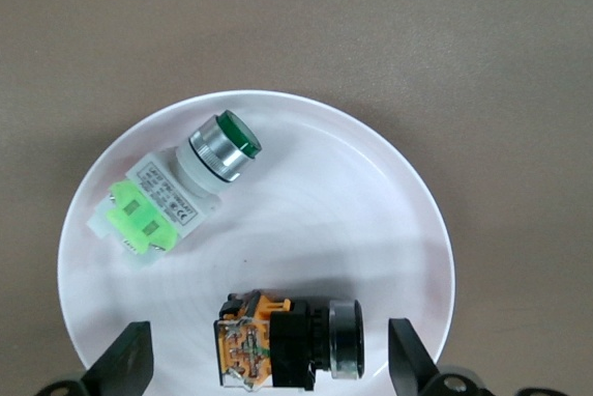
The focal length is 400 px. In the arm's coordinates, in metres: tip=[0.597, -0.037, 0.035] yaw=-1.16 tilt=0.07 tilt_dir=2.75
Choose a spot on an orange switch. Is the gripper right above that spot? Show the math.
Orange switch: pixel (286, 338)
Spot straight below the gripper: (276, 296)
Error right in the picture ≈ 0.006 m
Error up in the picture ≈ -0.012 m
Picture right, in the arm's axes = (cos(yaw), sin(yaw)) = (cos(-1.16), sin(-1.16)) = (0.399, -0.917)
Picture up, in the arm's axes = (-sin(yaw), cos(yaw)) = (0.917, 0.399)
Move = error right × picture right + error up × picture up = 0.006 × (0.399, -0.917) + (-0.012) × (0.917, 0.399) = (-0.009, -0.010) m
New position = tip + move = (0.597, -0.037) + (-0.009, -0.010) = (0.588, -0.047) m
Length of the move = √((-0.009)² + (-0.010)²) = 0.013 m
Lined up (within 0.02 m)? 0.013 < 0.02, so yes
